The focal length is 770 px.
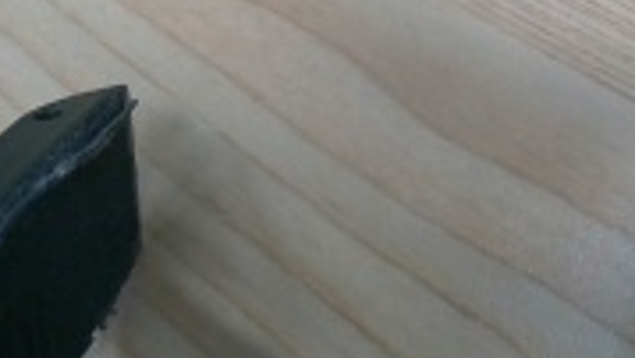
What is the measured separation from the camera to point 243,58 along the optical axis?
4.60 inches

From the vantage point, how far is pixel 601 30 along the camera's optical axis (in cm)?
11.4

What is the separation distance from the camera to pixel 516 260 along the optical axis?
103 millimetres

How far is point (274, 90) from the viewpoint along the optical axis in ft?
0.376

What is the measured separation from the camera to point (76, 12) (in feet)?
0.400

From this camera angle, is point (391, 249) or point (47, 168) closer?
point (47, 168)

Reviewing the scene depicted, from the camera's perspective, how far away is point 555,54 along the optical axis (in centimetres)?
11.4

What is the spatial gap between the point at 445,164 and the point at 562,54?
0.085ft

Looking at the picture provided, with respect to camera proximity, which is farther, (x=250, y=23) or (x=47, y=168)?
(x=250, y=23)

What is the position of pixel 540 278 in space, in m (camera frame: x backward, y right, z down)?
(-0.102, 0.030, 0.013)

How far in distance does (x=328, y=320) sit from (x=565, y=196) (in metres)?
0.037

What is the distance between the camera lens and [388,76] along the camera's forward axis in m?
0.114

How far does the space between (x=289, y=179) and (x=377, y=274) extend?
0.018 meters

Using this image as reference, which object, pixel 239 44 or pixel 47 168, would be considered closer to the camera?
pixel 47 168

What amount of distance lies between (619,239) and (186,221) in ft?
0.193

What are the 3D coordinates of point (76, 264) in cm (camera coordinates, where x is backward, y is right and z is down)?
(-7.8, -2.3, 0.8)

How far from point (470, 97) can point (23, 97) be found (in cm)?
6.6

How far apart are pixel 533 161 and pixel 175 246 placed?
0.051 metres

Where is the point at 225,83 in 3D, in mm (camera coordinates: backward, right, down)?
(-116, -14, -14)

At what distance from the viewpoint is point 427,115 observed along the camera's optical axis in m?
0.111

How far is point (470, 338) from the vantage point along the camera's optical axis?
10.0 centimetres
